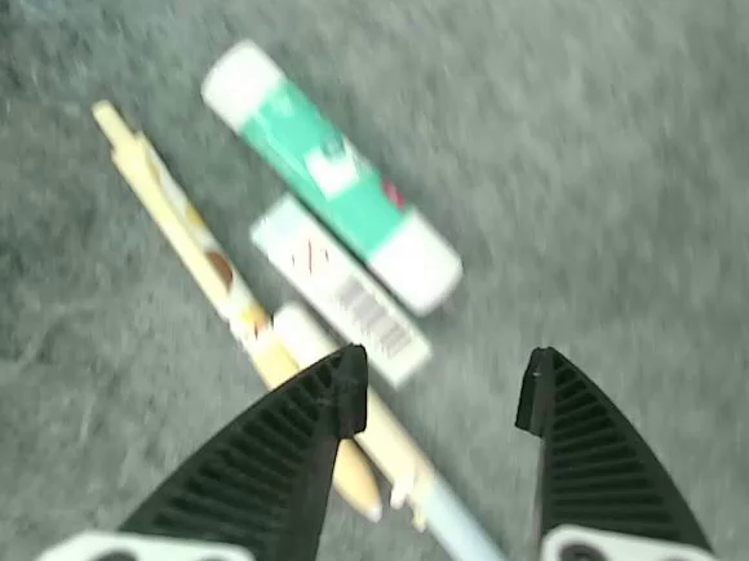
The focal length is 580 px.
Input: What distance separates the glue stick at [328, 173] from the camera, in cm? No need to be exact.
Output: 16
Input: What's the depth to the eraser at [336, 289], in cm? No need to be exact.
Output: 17
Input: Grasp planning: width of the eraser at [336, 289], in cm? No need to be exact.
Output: 2
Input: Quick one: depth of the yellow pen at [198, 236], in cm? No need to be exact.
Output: 17
